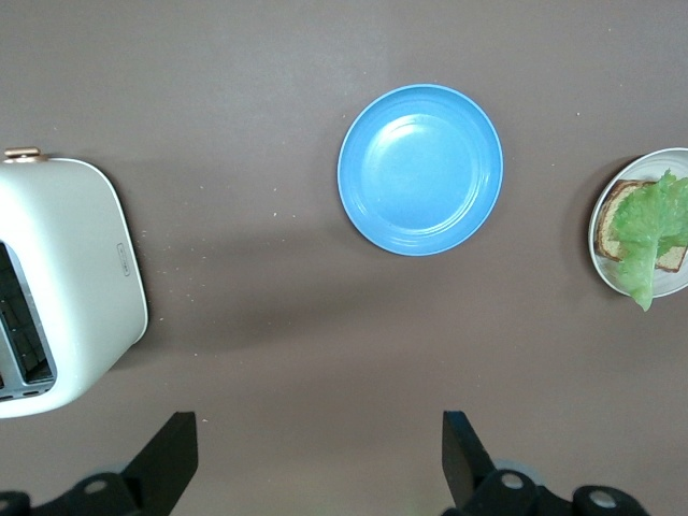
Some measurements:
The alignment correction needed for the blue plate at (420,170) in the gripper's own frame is 9.8 cm right and 14.3 cm up.
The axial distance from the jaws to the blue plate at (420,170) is 35.3 cm.
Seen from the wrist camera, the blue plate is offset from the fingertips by 9.8 cm right.
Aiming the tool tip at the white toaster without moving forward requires 23.4 cm left and 3.7 cm up.
